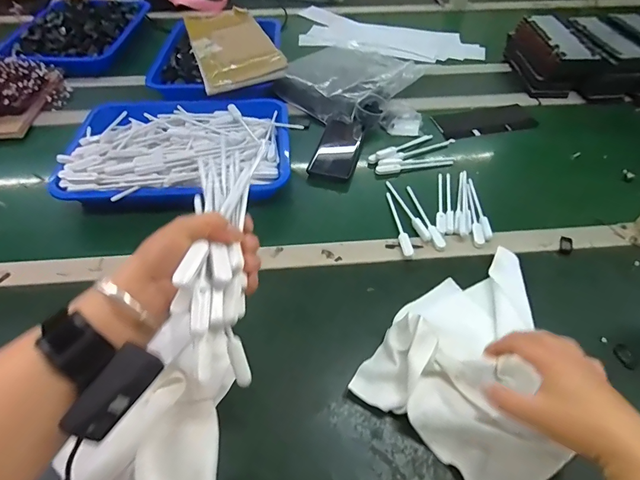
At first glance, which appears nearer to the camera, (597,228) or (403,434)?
(403,434)

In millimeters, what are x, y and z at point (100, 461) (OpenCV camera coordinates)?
(-207, 209, 360)

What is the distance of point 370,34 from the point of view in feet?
3.437

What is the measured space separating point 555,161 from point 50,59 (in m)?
1.077

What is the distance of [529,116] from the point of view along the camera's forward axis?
0.788 m

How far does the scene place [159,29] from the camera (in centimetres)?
111.2

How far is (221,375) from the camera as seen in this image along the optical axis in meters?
0.412

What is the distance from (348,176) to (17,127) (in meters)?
0.647

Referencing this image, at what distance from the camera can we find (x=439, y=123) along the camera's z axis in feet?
2.562

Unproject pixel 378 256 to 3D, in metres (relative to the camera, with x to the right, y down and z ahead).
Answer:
(0.084, 0.023, 0.544)

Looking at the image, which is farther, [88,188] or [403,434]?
[88,188]

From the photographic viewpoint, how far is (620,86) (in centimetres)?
82.1

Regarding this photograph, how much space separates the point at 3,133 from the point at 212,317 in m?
0.720

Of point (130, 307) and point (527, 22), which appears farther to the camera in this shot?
point (527, 22)

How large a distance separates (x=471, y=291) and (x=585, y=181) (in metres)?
0.372

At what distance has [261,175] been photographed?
1.994 feet

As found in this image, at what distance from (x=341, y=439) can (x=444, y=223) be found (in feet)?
1.126

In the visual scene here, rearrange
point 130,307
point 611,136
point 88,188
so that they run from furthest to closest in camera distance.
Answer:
point 611,136 > point 88,188 > point 130,307

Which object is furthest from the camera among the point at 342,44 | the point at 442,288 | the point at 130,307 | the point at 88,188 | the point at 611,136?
the point at 342,44

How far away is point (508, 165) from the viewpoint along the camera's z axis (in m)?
0.710

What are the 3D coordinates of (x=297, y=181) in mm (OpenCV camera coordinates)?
(-40, -102, 666)

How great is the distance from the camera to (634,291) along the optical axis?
1.665ft

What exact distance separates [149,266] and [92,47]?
2.767 ft
